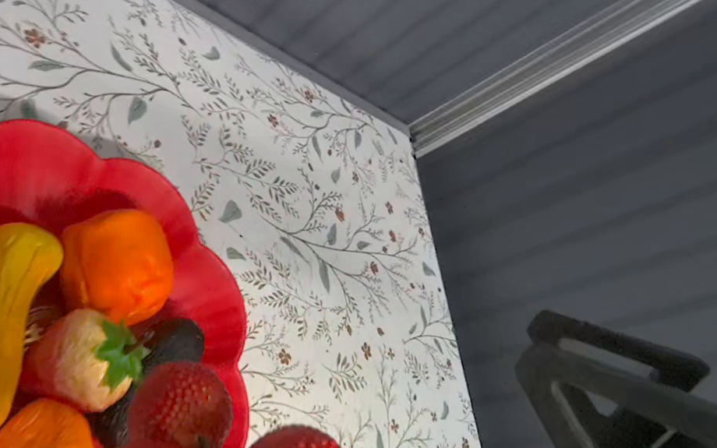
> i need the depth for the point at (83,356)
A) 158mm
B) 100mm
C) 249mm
C
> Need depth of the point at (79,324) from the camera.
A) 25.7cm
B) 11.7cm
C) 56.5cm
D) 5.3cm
A
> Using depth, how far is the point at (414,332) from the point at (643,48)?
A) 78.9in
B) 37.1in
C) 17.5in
C
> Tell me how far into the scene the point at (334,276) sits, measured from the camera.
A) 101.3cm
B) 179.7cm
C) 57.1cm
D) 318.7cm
C
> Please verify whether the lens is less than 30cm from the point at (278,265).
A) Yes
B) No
B
